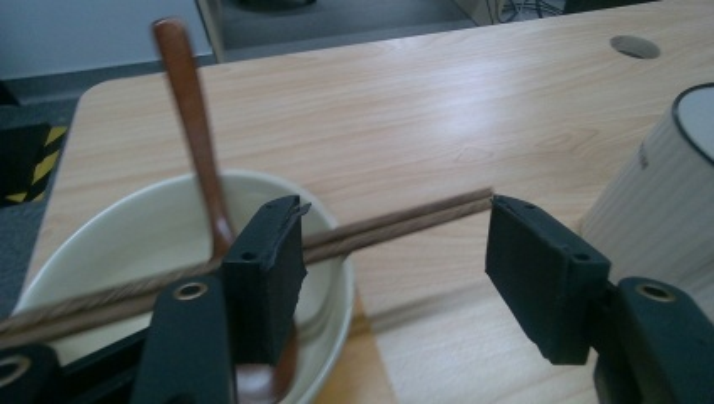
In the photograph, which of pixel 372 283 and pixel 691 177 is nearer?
pixel 691 177

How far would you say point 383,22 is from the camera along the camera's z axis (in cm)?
165.4

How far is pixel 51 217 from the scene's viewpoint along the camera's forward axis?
0.787ft

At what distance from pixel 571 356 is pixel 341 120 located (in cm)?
25.9

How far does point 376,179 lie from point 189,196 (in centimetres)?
13.1

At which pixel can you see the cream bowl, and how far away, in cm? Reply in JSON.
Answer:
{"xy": [101, 244], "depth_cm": 15.6}

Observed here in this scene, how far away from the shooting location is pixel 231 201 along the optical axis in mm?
176

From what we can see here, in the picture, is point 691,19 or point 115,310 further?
point 691,19

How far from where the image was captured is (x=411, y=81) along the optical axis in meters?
0.342

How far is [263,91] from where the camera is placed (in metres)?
0.331

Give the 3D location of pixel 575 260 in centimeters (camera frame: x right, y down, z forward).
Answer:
(4.1, 1.1, 6.9)

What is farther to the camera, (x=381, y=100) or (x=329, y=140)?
(x=381, y=100)

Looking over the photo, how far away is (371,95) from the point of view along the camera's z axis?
1.078ft

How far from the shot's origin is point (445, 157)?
0.915ft

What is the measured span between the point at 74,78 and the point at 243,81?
1335mm

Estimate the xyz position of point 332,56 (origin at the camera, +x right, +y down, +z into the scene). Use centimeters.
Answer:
(-2.6, -14.7, 36.9)

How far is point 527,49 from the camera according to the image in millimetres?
382

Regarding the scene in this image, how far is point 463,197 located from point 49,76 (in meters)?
1.618
